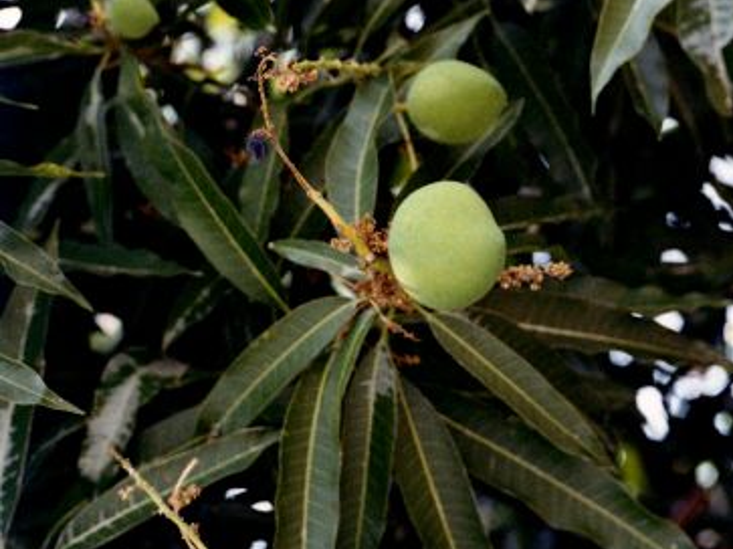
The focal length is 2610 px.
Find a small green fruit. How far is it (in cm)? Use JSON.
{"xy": [445, 247], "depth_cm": 137.4}
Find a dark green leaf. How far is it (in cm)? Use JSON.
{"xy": [313, 485], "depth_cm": 142.9}
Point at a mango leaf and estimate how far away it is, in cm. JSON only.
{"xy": [455, 541], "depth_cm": 148.1}
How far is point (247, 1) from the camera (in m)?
1.643
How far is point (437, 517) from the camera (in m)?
1.493
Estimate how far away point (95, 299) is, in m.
1.712
